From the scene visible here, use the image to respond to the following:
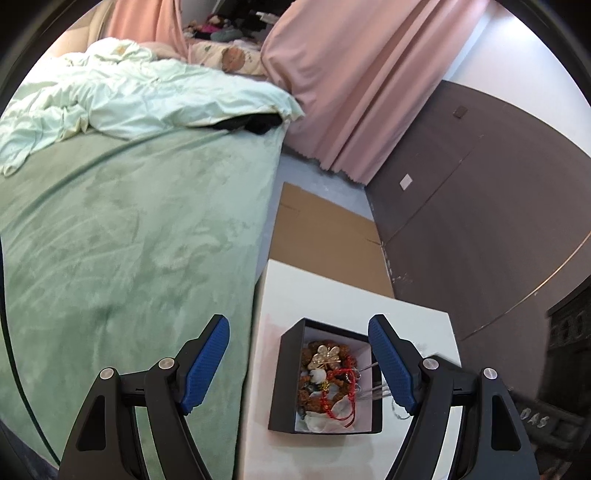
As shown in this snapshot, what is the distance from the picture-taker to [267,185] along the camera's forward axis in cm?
46.7

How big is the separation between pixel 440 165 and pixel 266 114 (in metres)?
0.983

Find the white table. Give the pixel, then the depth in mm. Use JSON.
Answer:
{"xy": [332, 295], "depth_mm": 339}

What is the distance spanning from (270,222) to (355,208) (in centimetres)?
71.5

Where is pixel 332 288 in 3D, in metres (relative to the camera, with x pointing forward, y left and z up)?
(0.347, -0.055, -0.050)

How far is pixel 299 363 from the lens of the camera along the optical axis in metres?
0.187

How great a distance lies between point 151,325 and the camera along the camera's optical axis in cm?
19.9

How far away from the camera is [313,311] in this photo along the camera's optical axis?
306 millimetres

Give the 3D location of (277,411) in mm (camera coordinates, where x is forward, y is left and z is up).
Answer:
(184, 19, -150)

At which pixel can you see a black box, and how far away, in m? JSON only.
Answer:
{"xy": [286, 373], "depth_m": 0.204}

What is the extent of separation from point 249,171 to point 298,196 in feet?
2.856

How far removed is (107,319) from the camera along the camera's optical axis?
6.82 inches

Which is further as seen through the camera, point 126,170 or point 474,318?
point 474,318

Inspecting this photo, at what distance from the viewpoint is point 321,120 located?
1325mm

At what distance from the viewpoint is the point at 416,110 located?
1198 mm

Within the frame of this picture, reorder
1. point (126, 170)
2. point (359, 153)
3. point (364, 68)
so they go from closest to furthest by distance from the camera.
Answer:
point (126, 170) < point (364, 68) < point (359, 153)

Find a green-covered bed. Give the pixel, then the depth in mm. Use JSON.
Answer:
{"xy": [129, 240], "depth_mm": 238}

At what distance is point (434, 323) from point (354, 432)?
1.108 feet

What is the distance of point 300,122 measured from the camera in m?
1.350

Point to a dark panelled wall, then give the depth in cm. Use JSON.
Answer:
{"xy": [480, 203], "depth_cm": 72.8}

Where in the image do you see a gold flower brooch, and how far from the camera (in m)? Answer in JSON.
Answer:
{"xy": [325, 356], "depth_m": 0.234}

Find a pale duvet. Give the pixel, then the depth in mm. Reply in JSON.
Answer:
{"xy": [147, 96], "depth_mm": 392}

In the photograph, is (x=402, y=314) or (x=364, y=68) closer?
(x=402, y=314)
